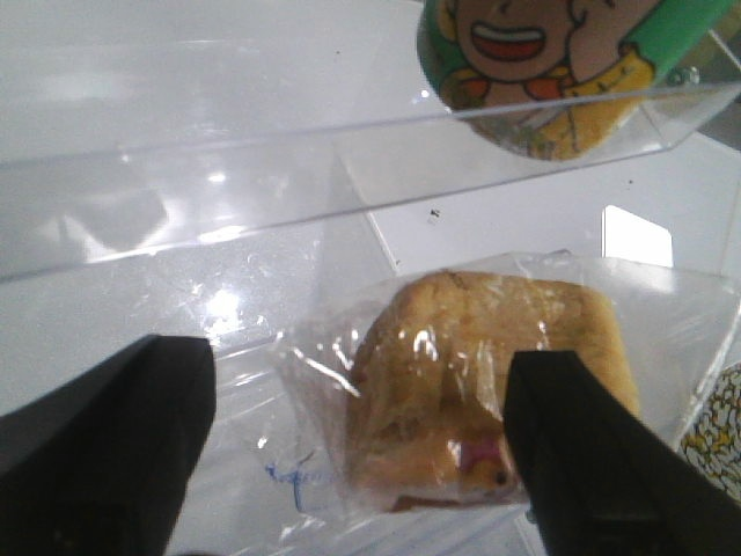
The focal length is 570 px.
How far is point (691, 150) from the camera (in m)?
0.564
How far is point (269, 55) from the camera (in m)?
0.428
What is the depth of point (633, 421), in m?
0.088
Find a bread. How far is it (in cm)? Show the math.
Position in the image: (428, 375)
Edge pixels: (484, 274), (494, 497)
Apparent size = sqrt((494 - 484)^2 + (497 - 274)^2) = 223 px
Real size ≈ 6.5 cm
Distance = focal length * real size / apparent size = 570 * 6.5 / 223 = 16.6 cm
